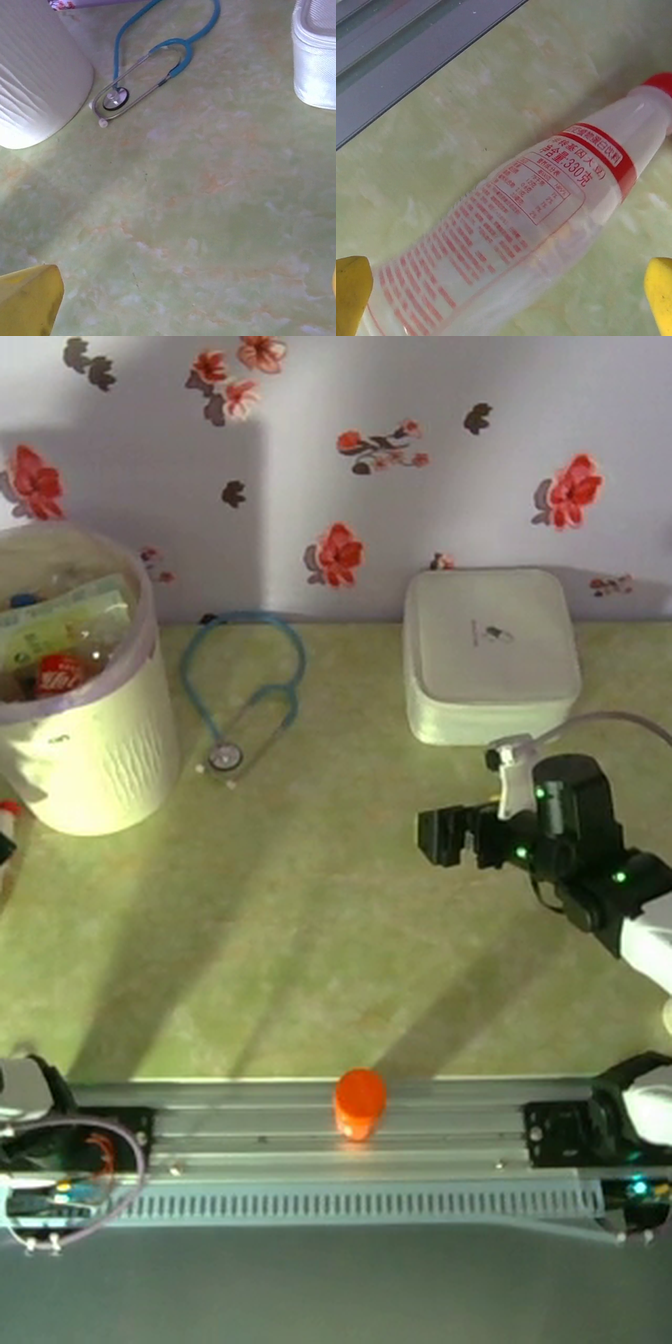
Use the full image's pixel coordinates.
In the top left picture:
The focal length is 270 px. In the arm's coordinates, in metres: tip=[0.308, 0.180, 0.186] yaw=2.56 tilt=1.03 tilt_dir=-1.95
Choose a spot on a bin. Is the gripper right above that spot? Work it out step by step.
Bin: pixel (14, 76)
Going straight down, the gripper lands at: (262, 312)
Gap right in the image ≈ -0.263 m
Gap up in the image ≈ 0.274 m
Image right, in the arm's axes = (cos(yaw), sin(yaw)) = (cos(2.56), sin(2.56)) = (-0.836, 0.549)
Image up, in the arm's axes = (-sin(yaw), cos(yaw)) = (-0.549, -0.836)
Move = gap right × image right + gap up × image up = -0.263 × (-0.836, 0.549) + 0.274 × (-0.549, -0.836) = (0.069, -0.373) m
Goal = tip + move = (0.308, 0.180) + (0.069, -0.373) = (0.377, -0.193) m
Distance to move = √(0.069² + (-0.373)²) = 0.379 m
Lined up (within 0.02 m)? 0.379 ≥ 0.02, so no
